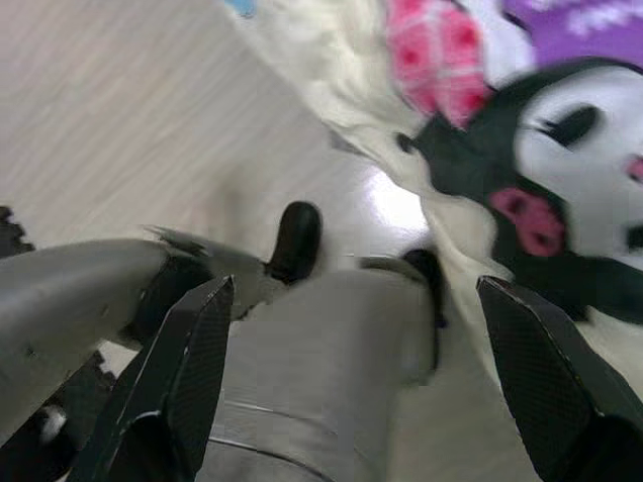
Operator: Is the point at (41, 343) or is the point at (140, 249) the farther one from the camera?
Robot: The point at (140, 249).
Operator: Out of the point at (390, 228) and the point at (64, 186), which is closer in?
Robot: The point at (390, 228).
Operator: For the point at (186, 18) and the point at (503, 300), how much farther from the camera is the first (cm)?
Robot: Roughly 60.1 cm.
